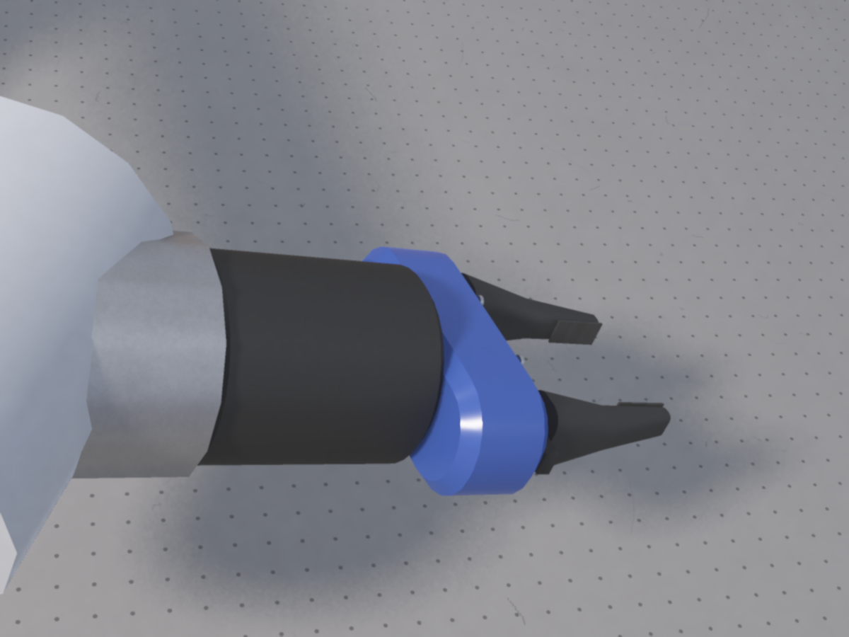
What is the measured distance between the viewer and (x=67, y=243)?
327mm

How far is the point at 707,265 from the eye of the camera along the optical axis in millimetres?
712

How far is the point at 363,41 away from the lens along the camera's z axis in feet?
2.632

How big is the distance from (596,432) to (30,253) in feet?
0.651

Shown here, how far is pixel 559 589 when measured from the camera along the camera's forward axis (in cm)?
53.4

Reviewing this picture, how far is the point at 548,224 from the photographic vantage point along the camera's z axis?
0.709 metres

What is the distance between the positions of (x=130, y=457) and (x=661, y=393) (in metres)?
0.351

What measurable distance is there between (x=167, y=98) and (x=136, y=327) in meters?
0.412

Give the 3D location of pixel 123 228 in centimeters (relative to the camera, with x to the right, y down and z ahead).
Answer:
(-8.6, -2.5, 34.7)

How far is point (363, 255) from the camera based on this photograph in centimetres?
65.8

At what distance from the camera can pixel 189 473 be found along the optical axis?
366mm

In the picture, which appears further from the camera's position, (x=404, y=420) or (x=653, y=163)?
(x=653, y=163)

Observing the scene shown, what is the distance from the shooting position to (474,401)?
0.382 m

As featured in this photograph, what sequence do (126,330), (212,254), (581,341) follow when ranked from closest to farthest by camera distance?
(126,330), (212,254), (581,341)

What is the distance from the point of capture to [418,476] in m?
0.562

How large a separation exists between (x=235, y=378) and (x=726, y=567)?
30.0 centimetres

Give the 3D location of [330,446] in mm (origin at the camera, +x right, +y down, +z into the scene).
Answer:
(-29, 40, 382)

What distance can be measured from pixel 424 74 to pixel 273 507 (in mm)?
357

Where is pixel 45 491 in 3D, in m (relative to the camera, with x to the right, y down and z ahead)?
(-0.098, 0.045, 0.314)

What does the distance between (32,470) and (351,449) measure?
111 millimetres

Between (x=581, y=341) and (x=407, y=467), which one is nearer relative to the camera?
(x=581, y=341)

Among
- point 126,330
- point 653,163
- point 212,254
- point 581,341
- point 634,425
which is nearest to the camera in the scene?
point 126,330
